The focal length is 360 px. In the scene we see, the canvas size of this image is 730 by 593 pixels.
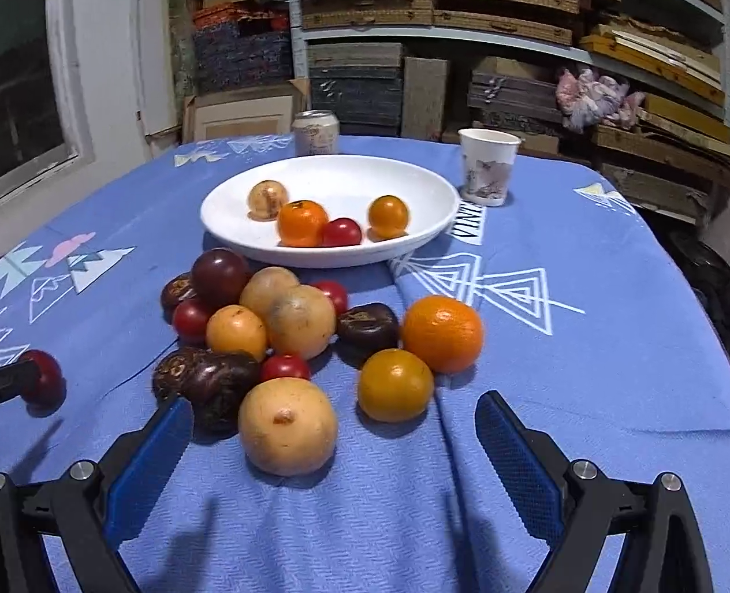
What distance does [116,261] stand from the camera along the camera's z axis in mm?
310

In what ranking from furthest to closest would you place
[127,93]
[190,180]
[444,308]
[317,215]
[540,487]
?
[127,93], [190,180], [317,215], [444,308], [540,487]

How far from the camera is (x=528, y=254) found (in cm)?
31.1

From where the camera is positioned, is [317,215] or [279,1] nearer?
[317,215]

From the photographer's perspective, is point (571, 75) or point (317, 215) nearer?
point (317, 215)

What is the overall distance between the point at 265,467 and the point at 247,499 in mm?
22

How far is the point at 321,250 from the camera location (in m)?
0.245

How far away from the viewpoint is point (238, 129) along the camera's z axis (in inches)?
54.13

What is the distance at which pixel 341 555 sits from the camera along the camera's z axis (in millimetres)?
119

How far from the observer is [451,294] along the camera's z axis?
10.35 inches

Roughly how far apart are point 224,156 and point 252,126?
3.023 feet

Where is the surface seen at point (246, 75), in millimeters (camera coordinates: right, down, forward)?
(-535, -1048, 1376)

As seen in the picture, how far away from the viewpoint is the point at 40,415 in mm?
153

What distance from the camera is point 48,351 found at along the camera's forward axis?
202 millimetres

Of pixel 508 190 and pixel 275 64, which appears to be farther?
pixel 275 64

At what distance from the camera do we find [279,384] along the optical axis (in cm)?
14.9

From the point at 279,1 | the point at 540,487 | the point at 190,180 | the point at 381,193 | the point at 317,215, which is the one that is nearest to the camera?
the point at 540,487

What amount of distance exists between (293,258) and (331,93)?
135.2 cm

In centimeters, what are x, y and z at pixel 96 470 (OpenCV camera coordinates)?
(-6.0, 4.0, 5.6)

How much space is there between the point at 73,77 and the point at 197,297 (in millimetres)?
1493

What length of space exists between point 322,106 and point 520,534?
156.3 cm

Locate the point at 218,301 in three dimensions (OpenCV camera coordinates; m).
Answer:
(-0.091, 0.003, 0.207)

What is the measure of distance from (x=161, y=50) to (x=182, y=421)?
183.5 cm
